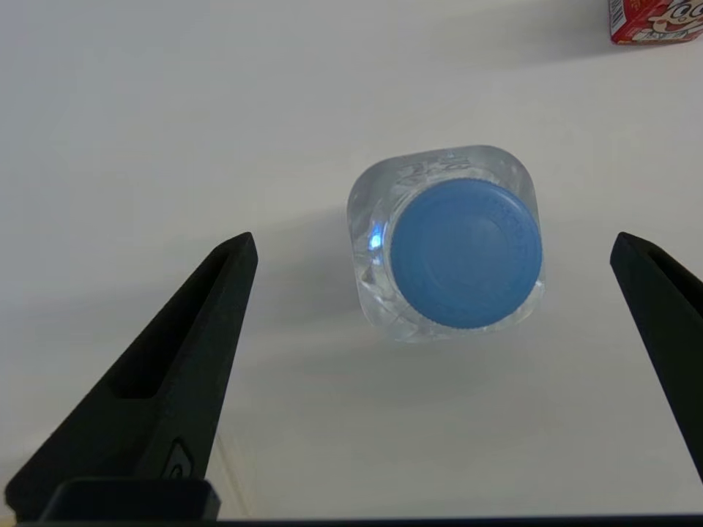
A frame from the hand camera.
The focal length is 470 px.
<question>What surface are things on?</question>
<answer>They are on a plain, whitish surface.</answer>
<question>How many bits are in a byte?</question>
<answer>Eight bits.</answer>
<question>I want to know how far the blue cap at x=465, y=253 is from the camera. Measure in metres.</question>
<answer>0.095</answer>
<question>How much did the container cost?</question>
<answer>Can't tell from the photo.</answer>
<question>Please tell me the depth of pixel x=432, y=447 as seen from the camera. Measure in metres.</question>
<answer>0.273</answer>
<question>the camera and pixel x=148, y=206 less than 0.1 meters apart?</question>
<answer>nope</answer>
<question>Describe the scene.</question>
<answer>Two black gripper fingers reach in from the left and right over a pale surface. Between them is a clear, squarish container with a round blue lid, seen from above. Part of a red package with a cartoon face shows in the top right corner.</answer>
